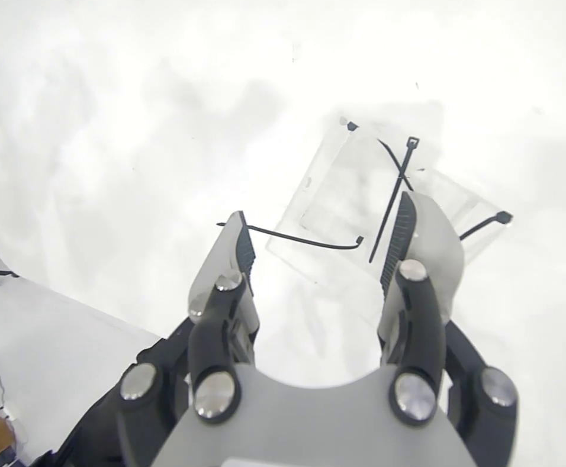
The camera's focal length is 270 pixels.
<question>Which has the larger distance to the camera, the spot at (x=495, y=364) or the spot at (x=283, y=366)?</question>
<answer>The spot at (x=283, y=366)</answer>
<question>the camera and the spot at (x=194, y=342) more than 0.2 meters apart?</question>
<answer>No</answer>
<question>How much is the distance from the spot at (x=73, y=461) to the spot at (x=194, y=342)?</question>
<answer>Around 1.159 meters</answer>
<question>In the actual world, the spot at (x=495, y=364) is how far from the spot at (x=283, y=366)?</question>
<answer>Around 0.170 meters</answer>
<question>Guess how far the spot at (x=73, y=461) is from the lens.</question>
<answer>Around 0.901 meters</answer>
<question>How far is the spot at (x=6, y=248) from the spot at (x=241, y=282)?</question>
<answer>Around 0.489 meters</answer>
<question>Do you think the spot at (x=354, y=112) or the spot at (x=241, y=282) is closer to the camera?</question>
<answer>The spot at (x=241, y=282)</answer>
